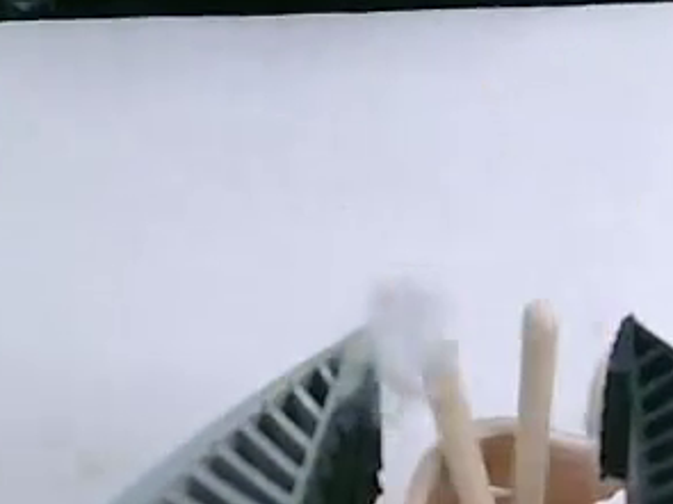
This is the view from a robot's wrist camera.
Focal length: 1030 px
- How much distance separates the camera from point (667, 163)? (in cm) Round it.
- 39 centimeters
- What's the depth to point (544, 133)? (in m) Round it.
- 0.39 meters
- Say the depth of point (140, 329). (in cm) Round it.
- 36 centimeters
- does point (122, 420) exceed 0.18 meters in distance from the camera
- Yes
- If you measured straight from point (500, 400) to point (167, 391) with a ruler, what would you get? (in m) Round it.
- 0.11 meters
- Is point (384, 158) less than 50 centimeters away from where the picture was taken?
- Yes
